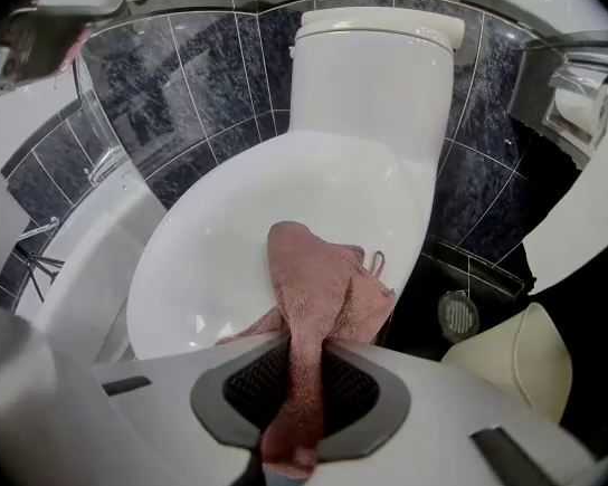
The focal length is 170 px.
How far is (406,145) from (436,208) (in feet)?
1.27

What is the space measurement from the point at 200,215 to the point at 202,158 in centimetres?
39.1

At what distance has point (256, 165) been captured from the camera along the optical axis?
0.27m

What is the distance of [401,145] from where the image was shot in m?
0.31

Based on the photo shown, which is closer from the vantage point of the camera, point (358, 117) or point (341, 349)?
point (341, 349)

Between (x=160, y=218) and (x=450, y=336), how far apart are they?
3.324 ft

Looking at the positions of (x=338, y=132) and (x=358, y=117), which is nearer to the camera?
(x=358, y=117)

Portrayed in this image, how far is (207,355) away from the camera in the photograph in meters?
0.06

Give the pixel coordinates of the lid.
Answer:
[282, 216]

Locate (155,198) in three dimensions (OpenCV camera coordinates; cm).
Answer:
(-42.7, -13.2, 39.0)

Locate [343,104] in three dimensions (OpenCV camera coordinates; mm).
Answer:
(87, -310, 312)

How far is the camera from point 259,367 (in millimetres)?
70

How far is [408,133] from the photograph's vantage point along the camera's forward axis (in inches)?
11.44

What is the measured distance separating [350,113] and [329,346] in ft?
1.41

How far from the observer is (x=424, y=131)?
277 millimetres

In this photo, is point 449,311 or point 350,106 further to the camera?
point 449,311

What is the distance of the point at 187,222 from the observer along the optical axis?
208 mm

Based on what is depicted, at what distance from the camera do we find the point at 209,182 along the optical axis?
0.25 m

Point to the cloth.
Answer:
(322, 292)
